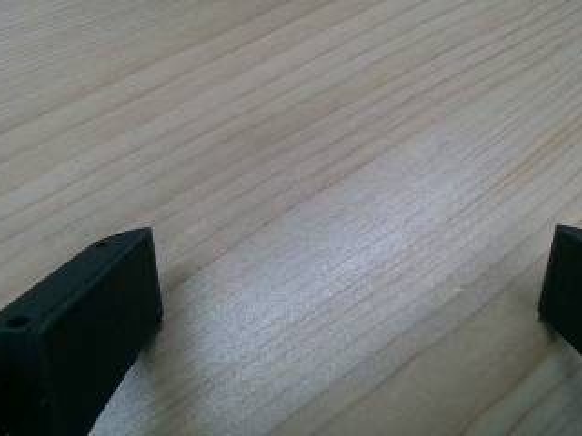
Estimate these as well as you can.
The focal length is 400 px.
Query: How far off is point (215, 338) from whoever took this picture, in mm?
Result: 112 mm, roughly.
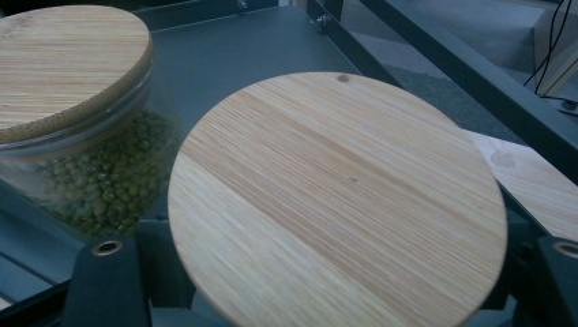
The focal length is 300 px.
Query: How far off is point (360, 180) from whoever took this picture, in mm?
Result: 72 mm, roughly.
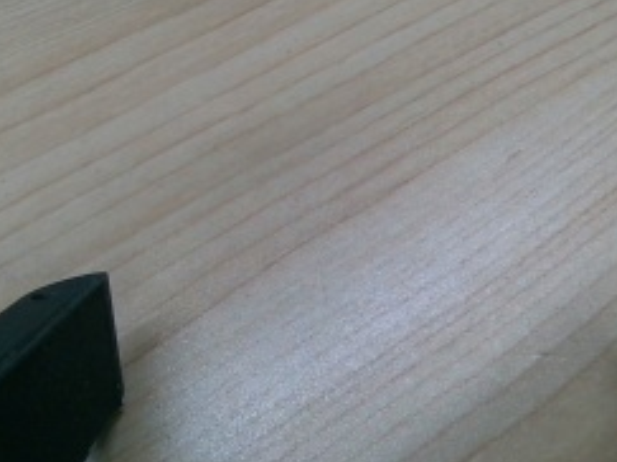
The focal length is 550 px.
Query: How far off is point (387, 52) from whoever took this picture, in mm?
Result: 162 mm, roughly.
